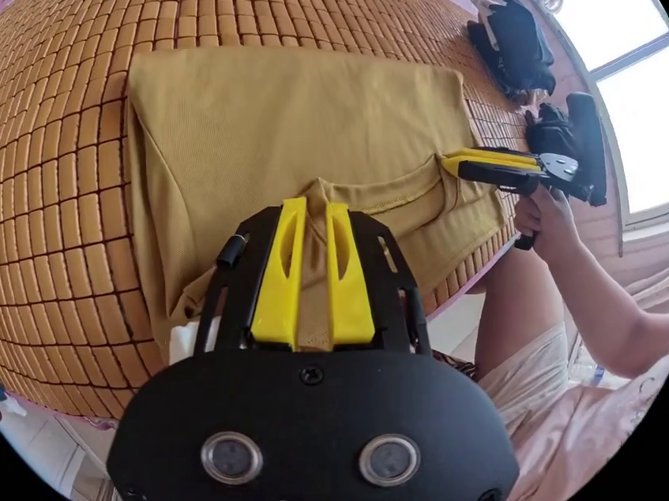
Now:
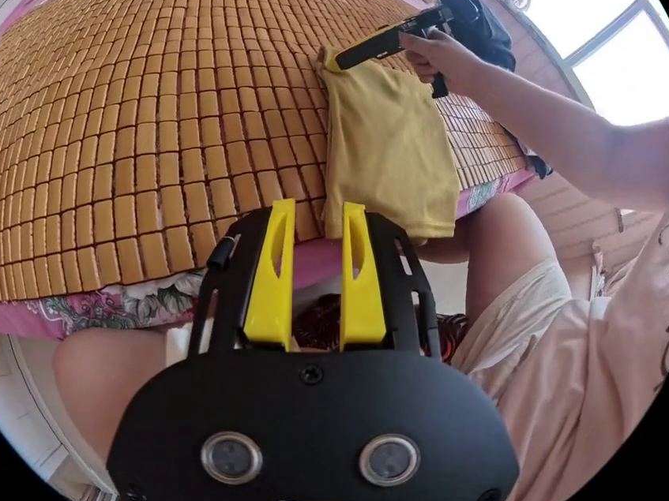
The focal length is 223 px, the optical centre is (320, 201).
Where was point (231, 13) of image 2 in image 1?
[244, 9]
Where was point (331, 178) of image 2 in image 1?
hidden
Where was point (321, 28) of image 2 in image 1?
[365, 37]
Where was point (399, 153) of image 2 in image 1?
[451, 230]
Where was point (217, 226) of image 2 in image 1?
hidden
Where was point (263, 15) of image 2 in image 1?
[290, 13]
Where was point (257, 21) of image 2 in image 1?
[283, 24]
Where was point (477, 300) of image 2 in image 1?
[488, 353]
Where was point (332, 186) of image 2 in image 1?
hidden
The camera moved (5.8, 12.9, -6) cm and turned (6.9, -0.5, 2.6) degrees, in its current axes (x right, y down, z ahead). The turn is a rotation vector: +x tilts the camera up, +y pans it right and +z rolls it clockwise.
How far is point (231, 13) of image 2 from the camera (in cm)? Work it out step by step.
In image 1: (244, 9)
Lens distortion: too large to triangulate
Estimated depth ≈ 29.3 cm
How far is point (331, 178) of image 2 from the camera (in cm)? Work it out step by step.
In image 1: hidden, so can't triangulate
Estimated depth ≈ 24.8 cm
